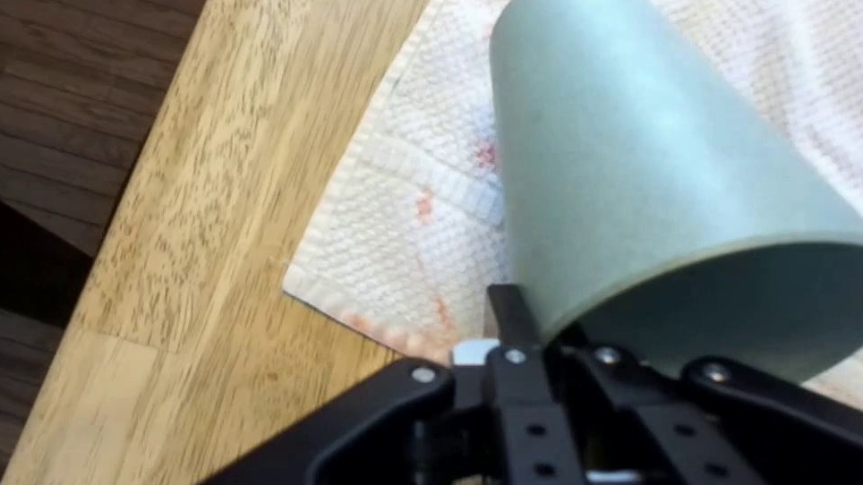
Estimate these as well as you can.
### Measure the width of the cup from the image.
Approximately 0.071 meters.

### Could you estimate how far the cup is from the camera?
Approximately 0.143 meters.

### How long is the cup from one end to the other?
Approximately 0.127 meters.

